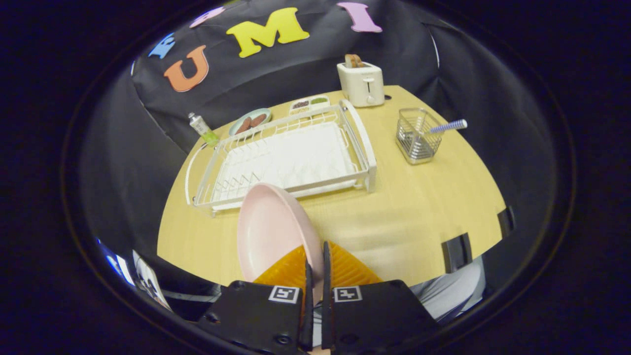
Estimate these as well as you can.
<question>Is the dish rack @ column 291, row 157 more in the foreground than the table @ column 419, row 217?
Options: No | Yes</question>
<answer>No</answer>
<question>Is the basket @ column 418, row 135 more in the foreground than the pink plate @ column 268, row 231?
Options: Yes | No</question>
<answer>No</answer>
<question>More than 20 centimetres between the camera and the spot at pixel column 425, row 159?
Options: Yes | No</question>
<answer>Yes</answer>
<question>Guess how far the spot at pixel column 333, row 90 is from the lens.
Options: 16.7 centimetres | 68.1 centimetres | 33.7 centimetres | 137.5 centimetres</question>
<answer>68.1 centimetres</answer>
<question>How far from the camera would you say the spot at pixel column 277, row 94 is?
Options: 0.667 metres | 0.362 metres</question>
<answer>0.667 metres</answer>
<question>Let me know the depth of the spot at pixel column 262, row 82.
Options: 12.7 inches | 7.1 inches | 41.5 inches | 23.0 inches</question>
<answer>23.0 inches</answer>
